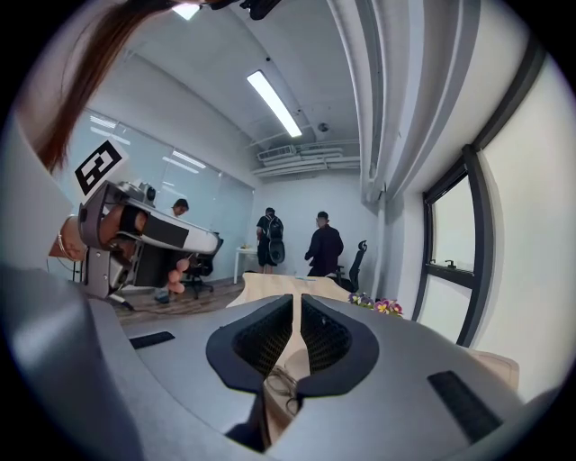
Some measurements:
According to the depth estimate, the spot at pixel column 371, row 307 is 0.4 m from the camera.
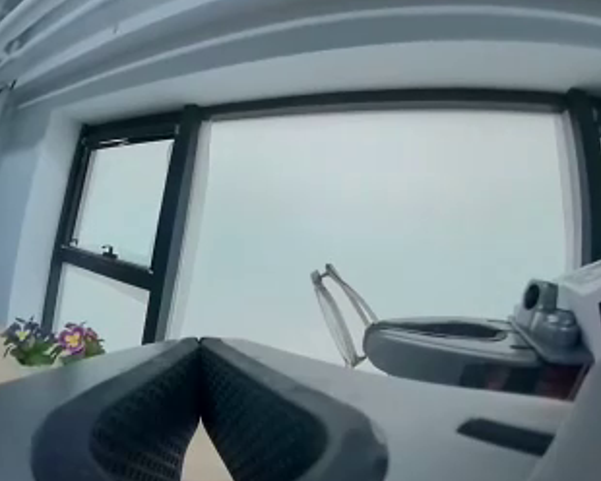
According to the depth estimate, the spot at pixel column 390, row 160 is 1.2 m from the camera.
